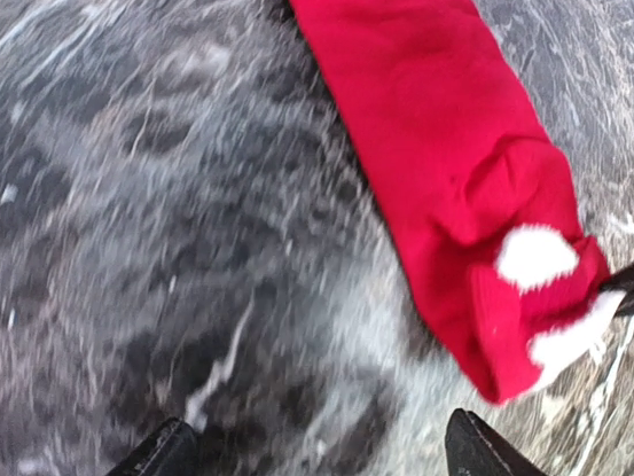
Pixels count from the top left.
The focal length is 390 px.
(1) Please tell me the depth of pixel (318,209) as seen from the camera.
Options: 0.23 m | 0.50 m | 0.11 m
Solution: 0.11 m
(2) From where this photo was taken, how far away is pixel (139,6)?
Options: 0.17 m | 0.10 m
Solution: 0.10 m
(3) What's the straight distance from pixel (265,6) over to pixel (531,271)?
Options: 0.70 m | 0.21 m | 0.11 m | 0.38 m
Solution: 0.11 m
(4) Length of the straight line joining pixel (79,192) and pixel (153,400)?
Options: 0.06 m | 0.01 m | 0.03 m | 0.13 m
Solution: 0.06 m
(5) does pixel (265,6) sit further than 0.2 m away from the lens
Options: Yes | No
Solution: No
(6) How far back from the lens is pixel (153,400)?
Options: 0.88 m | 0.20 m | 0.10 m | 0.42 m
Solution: 0.10 m
